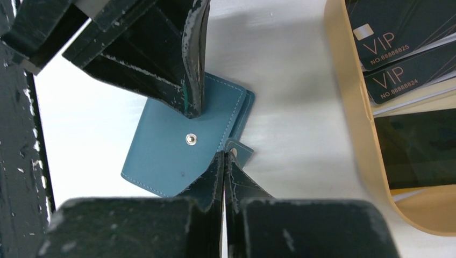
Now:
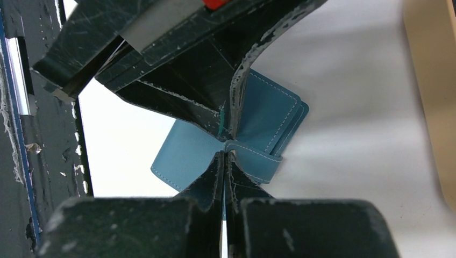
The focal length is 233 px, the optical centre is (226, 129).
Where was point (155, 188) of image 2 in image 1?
[113, 180]
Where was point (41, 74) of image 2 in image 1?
moved
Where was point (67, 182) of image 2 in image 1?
[25, 178]
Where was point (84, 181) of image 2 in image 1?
[43, 177]
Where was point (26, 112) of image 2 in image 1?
out of view
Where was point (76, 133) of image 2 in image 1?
[34, 129]
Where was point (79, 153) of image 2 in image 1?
[37, 149]
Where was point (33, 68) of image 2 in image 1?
moved
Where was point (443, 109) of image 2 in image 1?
[353, 102]
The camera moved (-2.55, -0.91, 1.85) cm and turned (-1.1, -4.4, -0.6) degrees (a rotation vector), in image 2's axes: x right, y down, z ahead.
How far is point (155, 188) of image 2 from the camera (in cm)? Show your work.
Match in image 1: (113, 180)
Lens distortion: small
With the camera's turn undone = (113, 180) rotated by (1.1, 4.4, 0.6) degrees = (134, 173)
Shift in x = 134 - 155 = -21 px
Pixels from centre = 134 - 226 = -92 px
Depth = (focal length * move right - pixels from centre * move ahead) / shift = (233 * (-2.55) - (-92) * 1.85) / (-21) = (-594.15 - (-170.2)) / (-21) = -423.95 / (-21) = 20.2 cm
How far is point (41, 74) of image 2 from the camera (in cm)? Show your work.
Match in image 1: it moved, so can't triangulate
Depth by eye: about 7.7 cm
